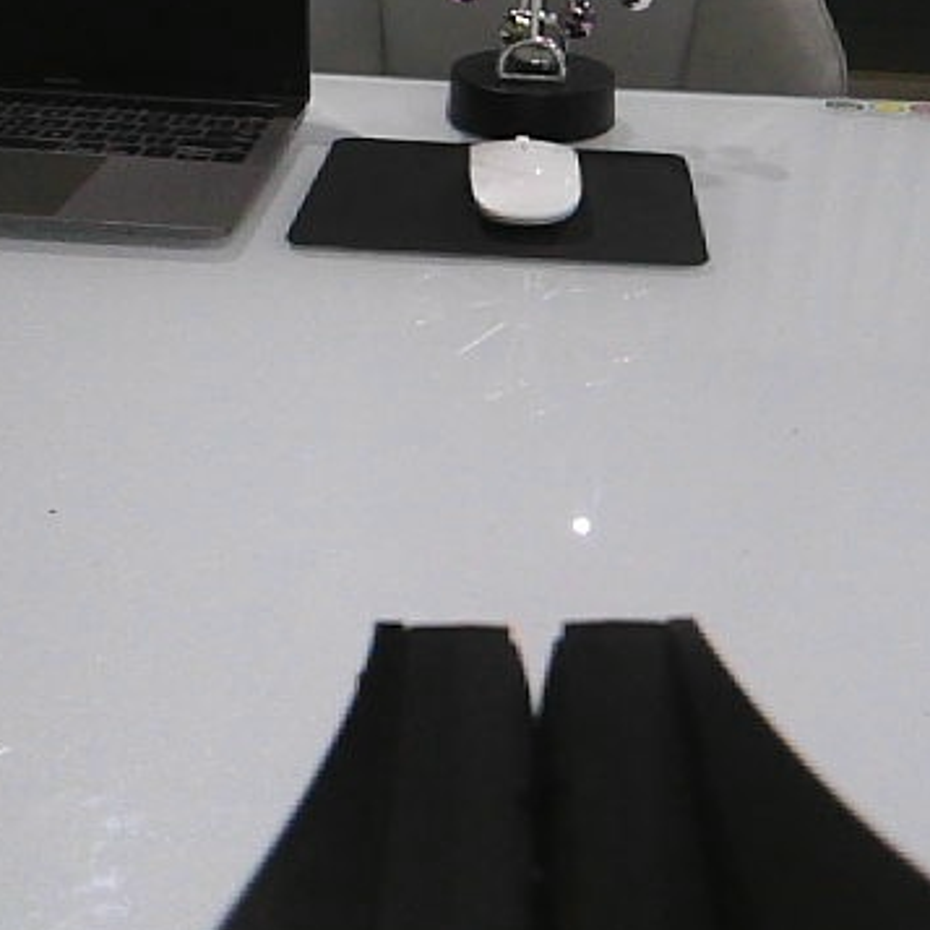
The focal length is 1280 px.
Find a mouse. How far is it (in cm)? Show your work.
Location: (527, 181)
Edge pixels: (470, 181), (579, 181)
Apparent size = 579 - 470 = 109 px
Actual size ~ 5.6 cm
Depth = focal length * actual size / apparent size = 1280 * 5.6 / 109 = 65.8 cm
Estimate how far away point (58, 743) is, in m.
0.337
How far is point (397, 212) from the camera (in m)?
0.665
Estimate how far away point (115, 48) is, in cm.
78.8
